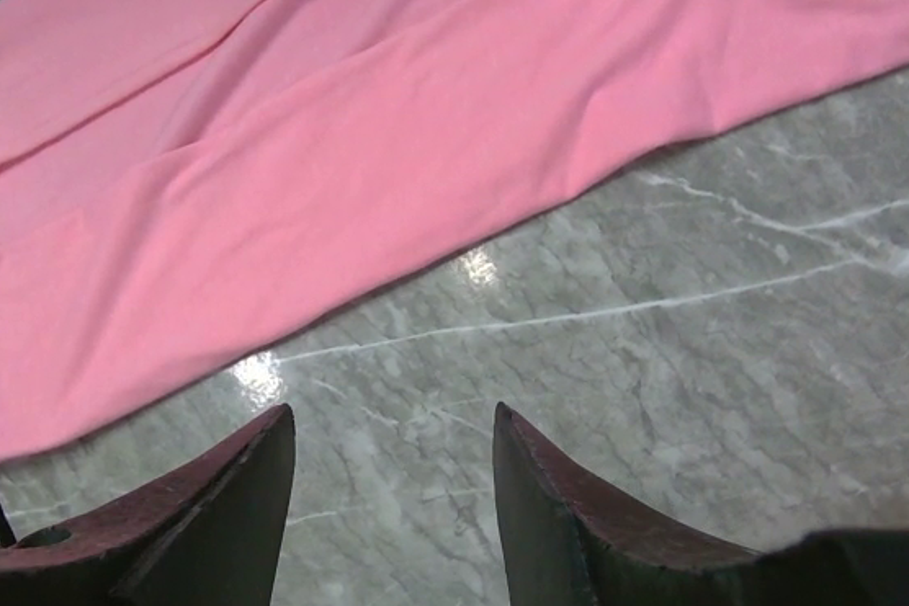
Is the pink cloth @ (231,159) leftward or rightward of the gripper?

Left

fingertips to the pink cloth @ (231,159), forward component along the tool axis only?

7.7 in

